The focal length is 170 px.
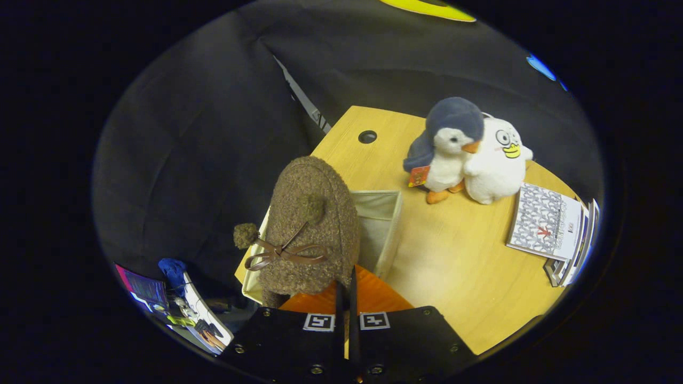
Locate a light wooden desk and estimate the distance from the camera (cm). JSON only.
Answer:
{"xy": [459, 256], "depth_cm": 29.3}

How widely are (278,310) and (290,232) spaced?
0.07 meters

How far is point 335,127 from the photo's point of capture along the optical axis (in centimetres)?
57.2

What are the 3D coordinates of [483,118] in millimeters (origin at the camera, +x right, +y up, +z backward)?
(210, 142, -178)

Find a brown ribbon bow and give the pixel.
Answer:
[280, 253]

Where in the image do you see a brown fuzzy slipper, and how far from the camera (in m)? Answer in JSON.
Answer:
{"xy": [312, 223], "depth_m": 0.131}

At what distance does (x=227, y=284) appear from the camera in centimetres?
81.5

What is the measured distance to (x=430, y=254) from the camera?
319mm

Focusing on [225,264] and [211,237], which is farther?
[225,264]

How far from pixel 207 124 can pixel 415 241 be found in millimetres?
790

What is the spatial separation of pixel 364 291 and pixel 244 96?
0.78m

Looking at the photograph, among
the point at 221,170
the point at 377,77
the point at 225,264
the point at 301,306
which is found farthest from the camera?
the point at 225,264

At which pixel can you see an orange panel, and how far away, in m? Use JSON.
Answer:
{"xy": [373, 293], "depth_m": 0.095}

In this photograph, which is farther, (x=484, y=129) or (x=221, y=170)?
(x=221, y=170)

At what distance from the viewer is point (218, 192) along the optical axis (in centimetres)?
61.2

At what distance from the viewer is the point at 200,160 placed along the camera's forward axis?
19.05 inches

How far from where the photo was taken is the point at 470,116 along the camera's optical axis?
6.84 inches

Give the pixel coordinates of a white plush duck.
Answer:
(498, 160)

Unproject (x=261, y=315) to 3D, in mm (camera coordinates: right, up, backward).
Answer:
(-42, -67, -61)

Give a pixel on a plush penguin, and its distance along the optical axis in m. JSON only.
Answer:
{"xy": [445, 151], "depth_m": 0.241}

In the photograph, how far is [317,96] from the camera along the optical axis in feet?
2.22

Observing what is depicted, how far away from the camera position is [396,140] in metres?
0.46

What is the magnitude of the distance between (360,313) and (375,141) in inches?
19.59
